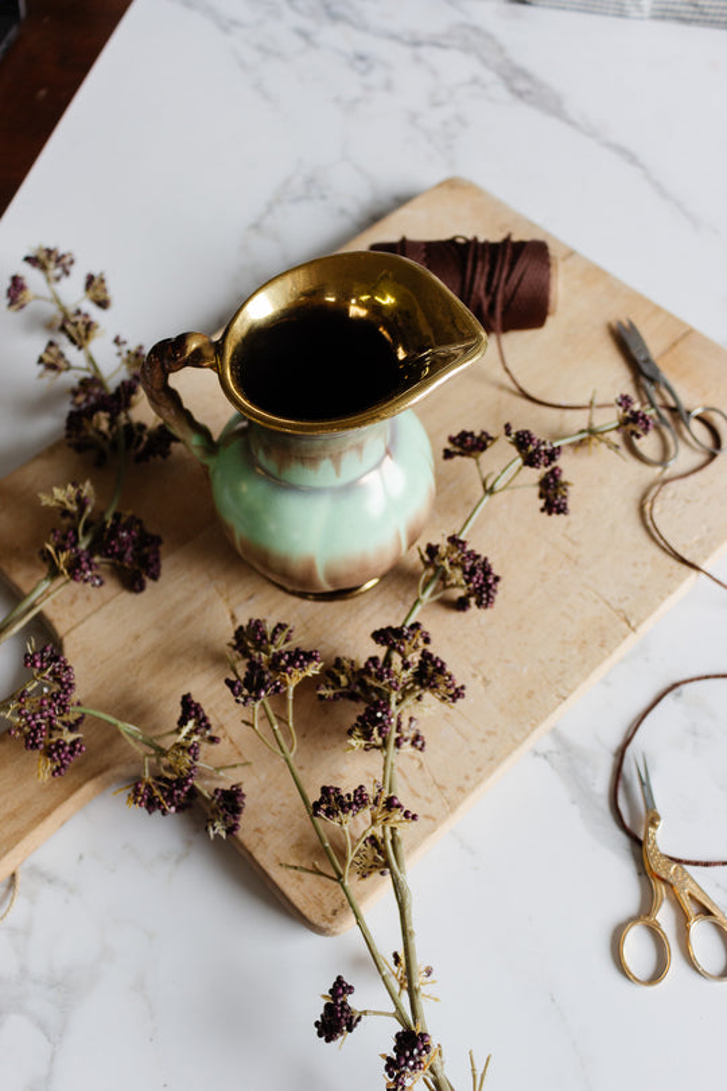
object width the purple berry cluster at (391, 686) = 5 centimetres
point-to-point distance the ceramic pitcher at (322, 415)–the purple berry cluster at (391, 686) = 12 centimetres
